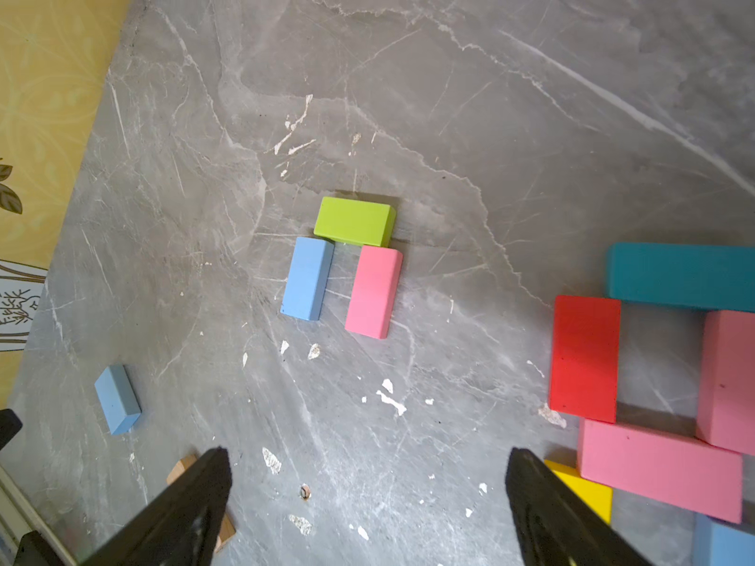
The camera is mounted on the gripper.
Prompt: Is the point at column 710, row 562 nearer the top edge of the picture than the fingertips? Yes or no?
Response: No.

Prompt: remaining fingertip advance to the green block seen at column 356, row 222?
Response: 17.0 centimetres.

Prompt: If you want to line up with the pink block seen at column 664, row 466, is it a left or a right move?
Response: Right.

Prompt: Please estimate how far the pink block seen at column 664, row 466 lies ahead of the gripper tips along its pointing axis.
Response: 3.9 centimetres.

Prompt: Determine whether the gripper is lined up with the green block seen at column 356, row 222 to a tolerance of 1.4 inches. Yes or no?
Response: Yes.

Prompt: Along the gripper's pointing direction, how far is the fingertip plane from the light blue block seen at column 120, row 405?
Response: 16.3 centimetres.

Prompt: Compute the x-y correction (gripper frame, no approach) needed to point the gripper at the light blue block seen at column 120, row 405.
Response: Left by 23.5 centimetres; down by 14.8 centimetres.

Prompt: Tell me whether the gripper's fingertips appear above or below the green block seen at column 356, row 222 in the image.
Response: Below.

